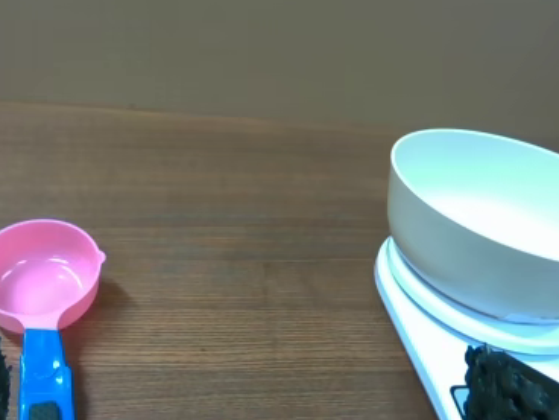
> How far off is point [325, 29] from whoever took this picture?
about 0.576 meters
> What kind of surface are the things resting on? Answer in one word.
Table
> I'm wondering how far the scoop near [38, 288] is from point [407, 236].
about 0.240 meters
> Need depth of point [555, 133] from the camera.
about 0.713 meters
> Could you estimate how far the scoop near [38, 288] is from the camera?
about 0.312 meters
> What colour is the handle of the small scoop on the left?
The handle is blue.
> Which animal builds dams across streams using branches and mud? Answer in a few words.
The beaver
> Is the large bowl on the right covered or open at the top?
The bowl is open at the top.
